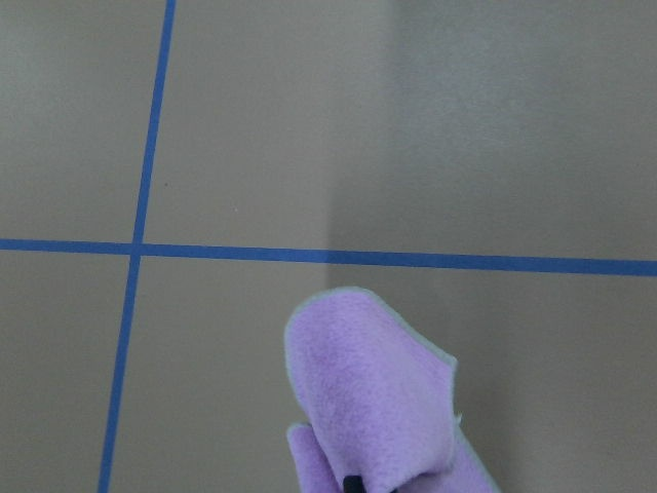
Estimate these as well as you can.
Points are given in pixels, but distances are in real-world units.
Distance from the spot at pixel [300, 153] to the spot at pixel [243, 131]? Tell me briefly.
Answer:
Just about 54 mm.
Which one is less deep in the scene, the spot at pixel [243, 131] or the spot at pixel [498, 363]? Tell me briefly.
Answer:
The spot at pixel [498, 363], by the look of it.
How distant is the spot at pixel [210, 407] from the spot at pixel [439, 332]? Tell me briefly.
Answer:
~182 mm
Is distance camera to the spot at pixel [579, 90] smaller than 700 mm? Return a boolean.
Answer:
True
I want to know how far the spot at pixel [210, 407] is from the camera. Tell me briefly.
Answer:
Estimated at 363 mm.
